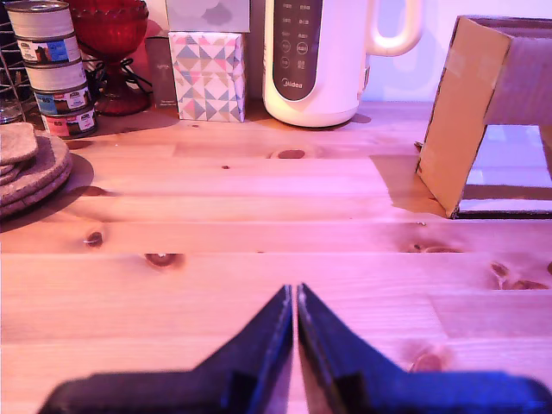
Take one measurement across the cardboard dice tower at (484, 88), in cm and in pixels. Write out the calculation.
True size ≈ 19.4 cm
Edges: (484, 17), (484, 216)
Apparent size = 216 − 17 = 199 px
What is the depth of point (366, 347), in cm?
8.6
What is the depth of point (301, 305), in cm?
11.1
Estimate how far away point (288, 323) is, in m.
0.104
